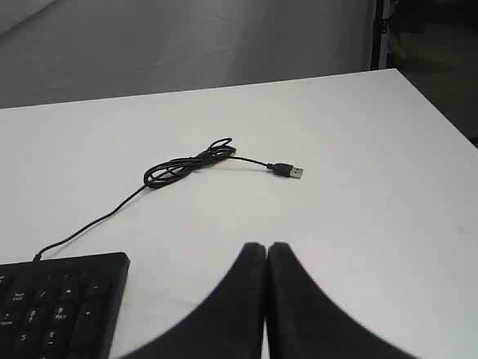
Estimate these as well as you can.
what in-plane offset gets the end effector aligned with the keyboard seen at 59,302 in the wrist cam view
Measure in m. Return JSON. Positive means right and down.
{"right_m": -0.151, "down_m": 0.119}

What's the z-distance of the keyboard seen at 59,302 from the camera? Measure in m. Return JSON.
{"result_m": 0.305}

